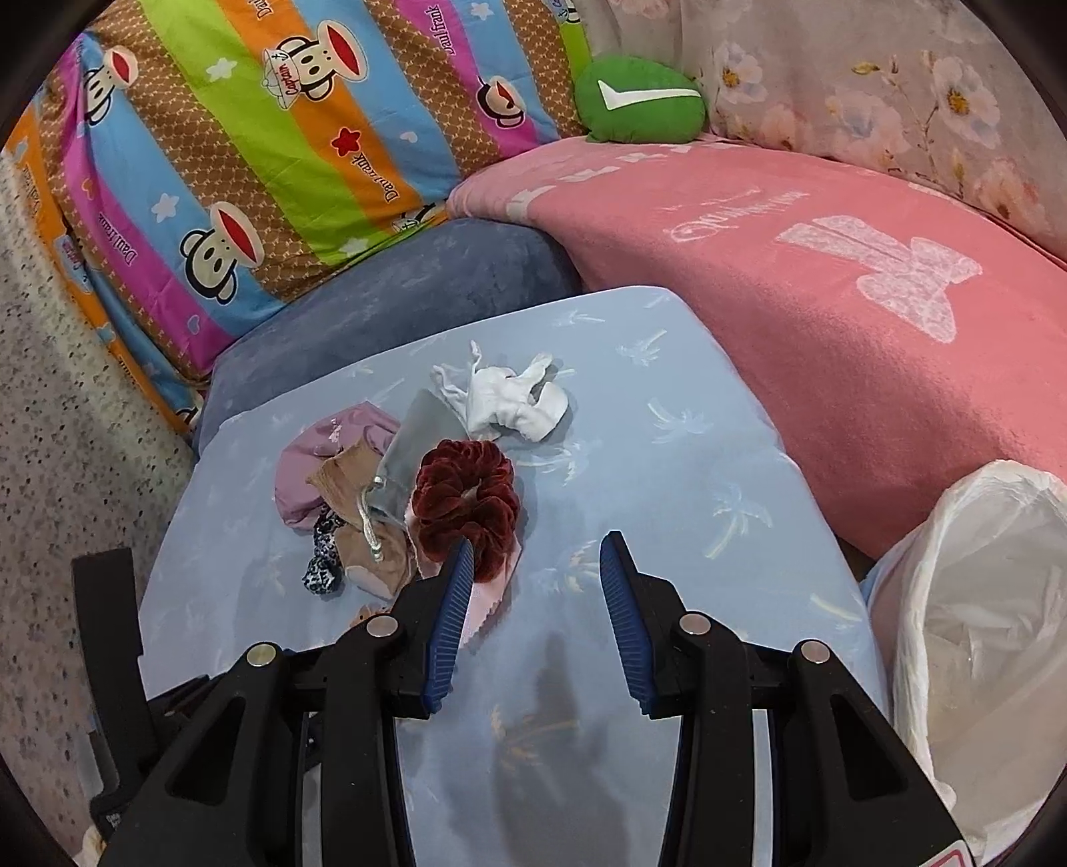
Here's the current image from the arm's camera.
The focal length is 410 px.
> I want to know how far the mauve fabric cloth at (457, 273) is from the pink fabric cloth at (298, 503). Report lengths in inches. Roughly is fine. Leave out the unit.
19
